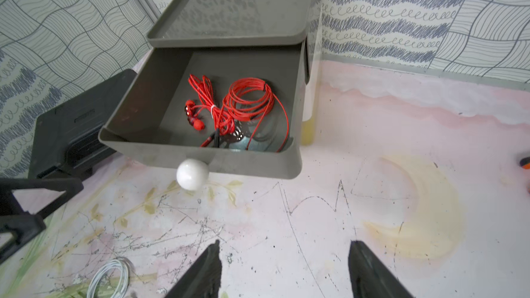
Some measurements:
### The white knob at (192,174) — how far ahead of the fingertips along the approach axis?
About 3 in, forward only.

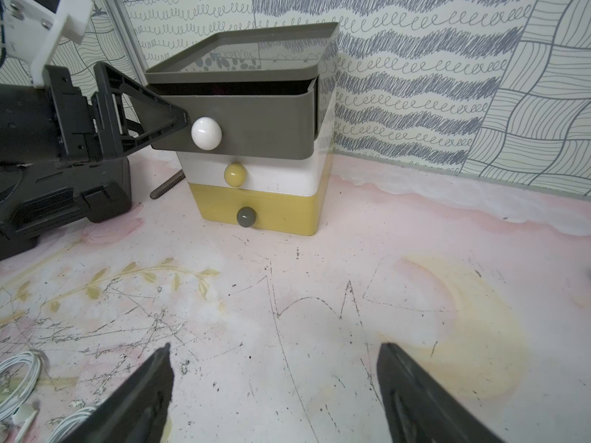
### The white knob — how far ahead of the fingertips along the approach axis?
About 8 in, forward only.

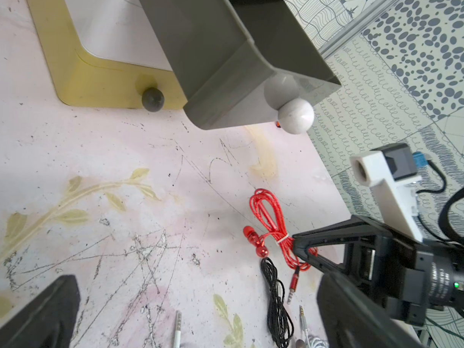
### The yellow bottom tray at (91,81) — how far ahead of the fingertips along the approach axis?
About 8 in, forward only.

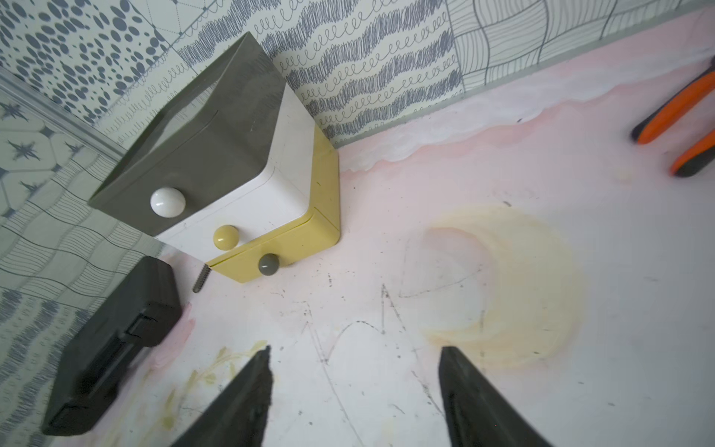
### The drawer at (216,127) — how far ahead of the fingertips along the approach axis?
About 6 in, forward only.

